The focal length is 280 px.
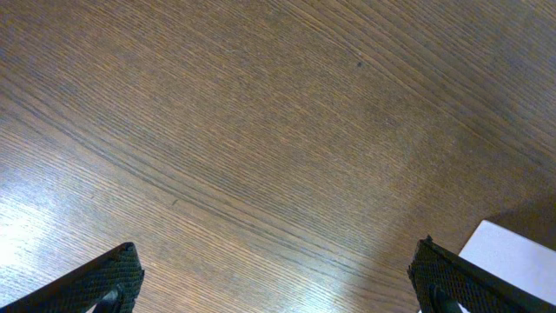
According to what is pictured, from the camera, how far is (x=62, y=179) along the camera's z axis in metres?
0.212

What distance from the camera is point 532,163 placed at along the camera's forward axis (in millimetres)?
243

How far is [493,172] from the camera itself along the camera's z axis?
0.791 feet

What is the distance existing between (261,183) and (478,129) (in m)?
0.187

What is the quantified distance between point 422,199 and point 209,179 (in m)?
0.178

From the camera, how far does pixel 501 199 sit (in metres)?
0.245

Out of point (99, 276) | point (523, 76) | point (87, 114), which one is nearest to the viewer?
point (99, 276)

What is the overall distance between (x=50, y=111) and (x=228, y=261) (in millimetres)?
175

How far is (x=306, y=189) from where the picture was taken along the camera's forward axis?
229 millimetres

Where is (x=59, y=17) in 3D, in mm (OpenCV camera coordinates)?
(-155, -98, 197)

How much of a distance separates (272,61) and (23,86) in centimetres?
18.0

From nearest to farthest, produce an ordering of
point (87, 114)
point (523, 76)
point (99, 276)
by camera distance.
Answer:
point (99, 276), point (87, 114), point (523, 76)

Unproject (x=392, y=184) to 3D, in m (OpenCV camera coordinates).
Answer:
(0.094, 0.023, 0.235)

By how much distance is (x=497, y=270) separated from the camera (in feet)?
0.685

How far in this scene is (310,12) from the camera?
211 millimetres

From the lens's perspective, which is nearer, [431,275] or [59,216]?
[431,275]

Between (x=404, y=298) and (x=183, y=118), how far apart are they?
9.62 inches

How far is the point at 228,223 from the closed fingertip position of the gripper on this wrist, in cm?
13.9

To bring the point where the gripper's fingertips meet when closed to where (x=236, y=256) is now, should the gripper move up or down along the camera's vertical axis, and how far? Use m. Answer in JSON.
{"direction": "down", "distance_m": 0.048}

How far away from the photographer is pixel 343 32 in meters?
0.215

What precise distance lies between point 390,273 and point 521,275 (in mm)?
90

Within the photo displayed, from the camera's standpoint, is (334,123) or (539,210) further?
(539,210)

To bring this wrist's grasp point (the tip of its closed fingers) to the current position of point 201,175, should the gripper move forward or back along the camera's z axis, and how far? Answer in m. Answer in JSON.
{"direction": "forward", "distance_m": 0.125}

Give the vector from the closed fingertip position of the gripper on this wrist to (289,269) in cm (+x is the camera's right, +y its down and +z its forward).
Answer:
(1.0, 6.1, 14.2)

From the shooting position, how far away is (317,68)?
21.7 centimetres

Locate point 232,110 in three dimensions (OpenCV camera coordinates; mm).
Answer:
(-36, -35, 216)

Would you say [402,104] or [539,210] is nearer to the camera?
[402,104]
